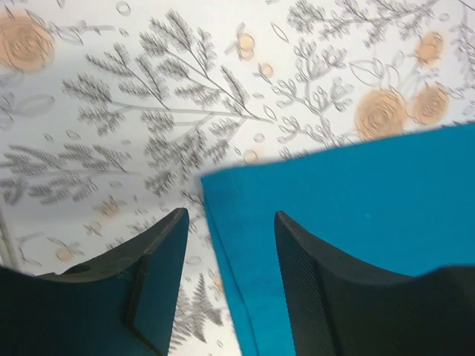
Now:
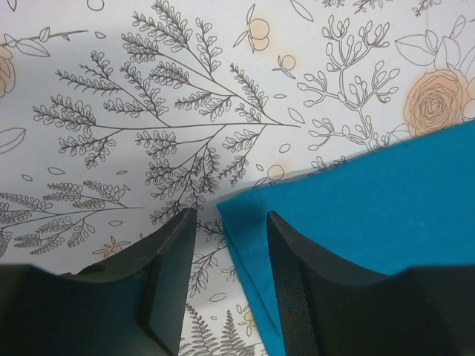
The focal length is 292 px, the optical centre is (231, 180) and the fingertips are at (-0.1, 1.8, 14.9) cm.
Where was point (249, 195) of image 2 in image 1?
[228, 173]
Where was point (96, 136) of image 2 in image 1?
[109, 109]
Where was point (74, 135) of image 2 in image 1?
[92, 107]
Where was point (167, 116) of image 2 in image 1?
[168, 101]
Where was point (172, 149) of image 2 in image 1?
[168, 127]
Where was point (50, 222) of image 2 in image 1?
[61, 177]
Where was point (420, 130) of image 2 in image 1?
[368, 136]
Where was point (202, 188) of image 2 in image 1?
[190, 162]
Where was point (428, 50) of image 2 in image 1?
[375, 74]
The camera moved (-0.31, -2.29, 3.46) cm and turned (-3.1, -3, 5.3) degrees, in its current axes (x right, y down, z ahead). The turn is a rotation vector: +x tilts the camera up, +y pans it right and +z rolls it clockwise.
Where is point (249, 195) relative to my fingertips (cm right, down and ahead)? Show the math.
Same point in image 1: (228, 173)
Lens distortion: small
With the camera's turn undone = (228, 173) rotated by (3.1, 3, -5.3) degrees = (242, 157)
Shift in y = 157 - 195 = -38 px
Pixels from centre = 157 - 180 = -23 px
Depth = (focal length * move down - pixels from centre * move ahead) / shift = (292 * (-2.29) - (-23) * 3.46) / (-38) = (-668.68 - (-79.58)) / (-38) = -589.1 / (-38) = 15.5 cm
Right of the camera = (x - centre x) * depth / focal length = (249 - 231) * 15.5 / 292 = 1.0 cm
Down from the camera = (y - centre y) * depth / focal length = (195 - 180) * 15.5 / 292 = 0.8 cm
Offset = (right, down, depth) - fingertips = (1.0, 0.8, 15.5) - (-0.1, 1.8, 14.9) = (1.1, -1.0, 0.6) cm
Is that point where the fingertips would close? maybe
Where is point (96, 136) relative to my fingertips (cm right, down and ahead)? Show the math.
Same point in image 1: (109, 109)
Lens distortion: small
With the camera's turn undone = (109, 109) rotated by (3.1, 3, -5.3) degrees = (118, 105)
Shift in y = 105 - 136 = -31 px
Pixels from centre = 105 - 180 = -75 px
Depth = (focal length * move down - pixels from centre * move ahead) / shift = (292 * (-2.29) - (-75) * 3.46) / (-31) = (-668.68 - (-259.5)) / (-31) = -409.18 / (-31) = 13.2 cm
Right of the camera = (x - centre x) * depth / focal length = (96 - 231) * 13.2 / 292 = -6.1 cm
Down from the camera = (y - centre y) * depth / focal length = (136 - 180) * 13.2 / 292 = -2.0 cm
Offset = (right, down, depth) - fingertips = (-6.1, -2.0, 13.2) - (-0.1, 1.8, 14.9) = (-6.0, -3.8, -1.7) cm
Is that point where the fingertips would close? no
